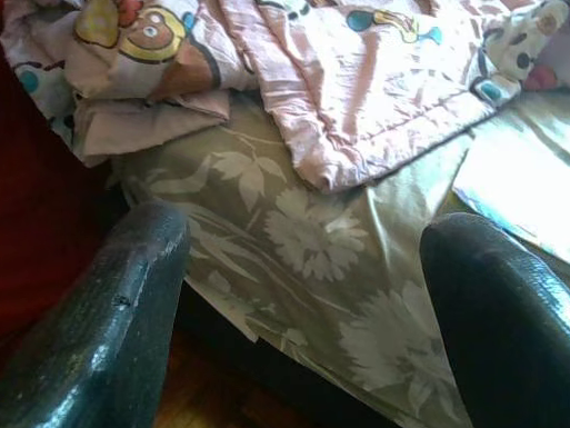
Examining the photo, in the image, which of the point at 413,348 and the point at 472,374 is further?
the point at 413,348

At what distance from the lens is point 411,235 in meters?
0.44

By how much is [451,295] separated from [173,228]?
0.183 ft

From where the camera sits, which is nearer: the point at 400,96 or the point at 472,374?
the point at 472,374

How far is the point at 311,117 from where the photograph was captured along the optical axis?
1.632ft

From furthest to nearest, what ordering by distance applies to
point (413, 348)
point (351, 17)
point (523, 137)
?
point (351, 17), point (523, 137), point (413, 348)

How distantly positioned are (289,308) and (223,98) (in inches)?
10.22

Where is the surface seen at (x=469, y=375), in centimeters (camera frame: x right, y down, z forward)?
(3.3, 2.9, 8.1)

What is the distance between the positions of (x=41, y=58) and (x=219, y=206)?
28.2 cm

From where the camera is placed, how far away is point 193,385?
0.74 meters

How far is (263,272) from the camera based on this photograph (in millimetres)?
537

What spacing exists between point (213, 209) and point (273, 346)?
0.21 meters

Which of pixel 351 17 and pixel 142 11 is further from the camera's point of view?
pixel 351 17

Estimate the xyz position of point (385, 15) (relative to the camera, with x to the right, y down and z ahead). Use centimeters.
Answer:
(14.2, -28.3, 63.6)

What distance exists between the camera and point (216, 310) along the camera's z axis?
654mm

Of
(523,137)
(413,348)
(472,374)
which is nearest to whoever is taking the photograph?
(472,374)

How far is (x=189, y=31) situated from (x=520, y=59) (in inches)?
17.43

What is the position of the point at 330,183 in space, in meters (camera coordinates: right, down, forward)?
(0.044, -0.029, 0.439)

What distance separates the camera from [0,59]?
0.56 meters

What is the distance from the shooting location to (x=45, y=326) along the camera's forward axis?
0.199 feet

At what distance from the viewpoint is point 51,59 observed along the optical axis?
53.0cm

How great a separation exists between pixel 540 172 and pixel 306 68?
289mm

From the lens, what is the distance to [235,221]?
51.9 cm
